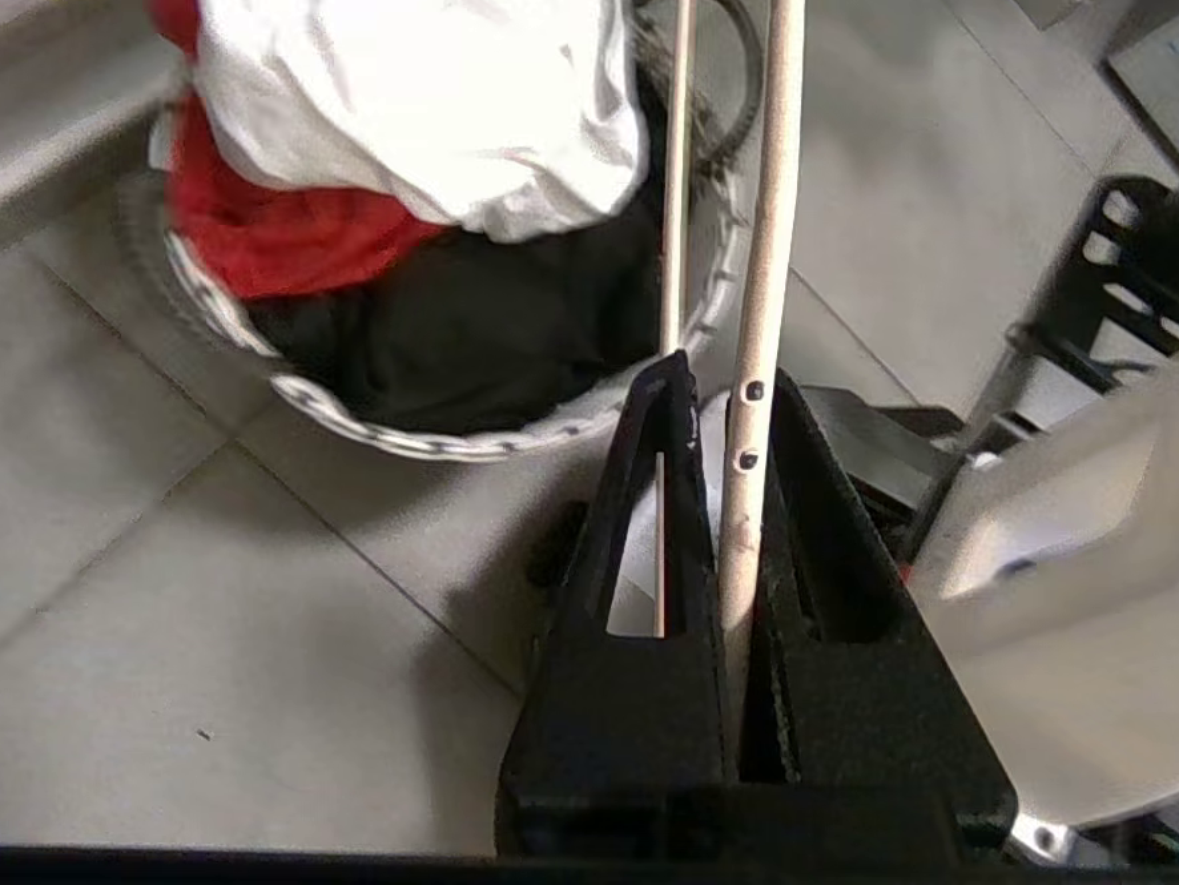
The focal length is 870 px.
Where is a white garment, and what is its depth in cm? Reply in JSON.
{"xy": [415, 64], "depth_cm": 43.1}
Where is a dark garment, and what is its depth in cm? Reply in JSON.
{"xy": [487, 330], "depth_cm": 53.6}
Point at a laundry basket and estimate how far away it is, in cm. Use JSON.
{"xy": [190, 288], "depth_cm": 47.1}
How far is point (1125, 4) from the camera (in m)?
1.55
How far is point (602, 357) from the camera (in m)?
0.61
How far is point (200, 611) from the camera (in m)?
0.72
